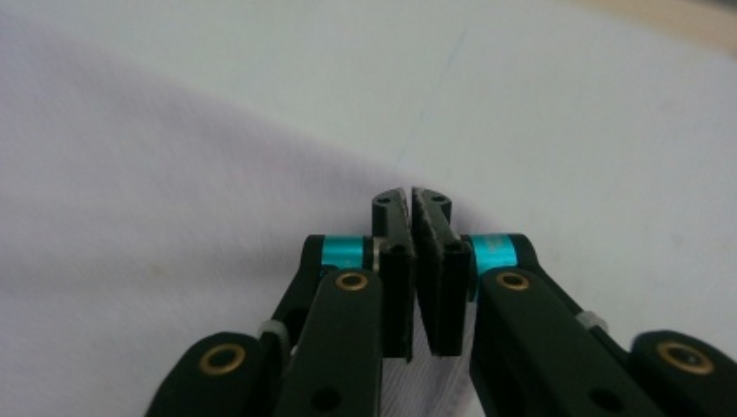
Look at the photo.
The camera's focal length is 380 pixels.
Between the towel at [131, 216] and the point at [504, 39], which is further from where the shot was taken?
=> the point at [504, 39]
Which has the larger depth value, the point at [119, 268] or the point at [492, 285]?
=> the point at [119, 268]
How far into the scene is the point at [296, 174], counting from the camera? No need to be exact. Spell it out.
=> one hundred thirty-two millimetres
